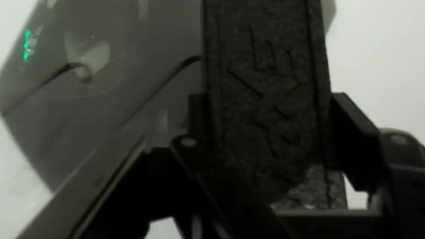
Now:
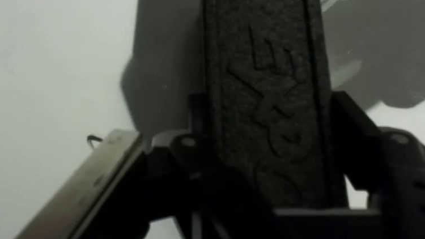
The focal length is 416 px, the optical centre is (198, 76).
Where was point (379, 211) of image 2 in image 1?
on the gripper
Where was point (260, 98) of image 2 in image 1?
moved
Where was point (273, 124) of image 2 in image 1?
moved
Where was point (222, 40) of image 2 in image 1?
moved
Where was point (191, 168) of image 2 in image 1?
on the gripper
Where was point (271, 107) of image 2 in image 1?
moved
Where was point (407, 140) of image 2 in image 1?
on the gripper
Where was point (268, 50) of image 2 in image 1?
moved
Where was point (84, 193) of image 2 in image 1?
on the gripper
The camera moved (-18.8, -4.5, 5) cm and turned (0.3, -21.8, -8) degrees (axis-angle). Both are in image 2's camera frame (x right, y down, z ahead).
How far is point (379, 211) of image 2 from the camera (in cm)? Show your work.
Same point in image 1: it moves with the camera, so can't triangulate
Depth by eye ≈ 10.1 cm
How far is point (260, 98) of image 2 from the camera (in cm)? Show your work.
Same point in image 1: it moved, so can't triangulate
Depth by eye ≈ 15.5 cm
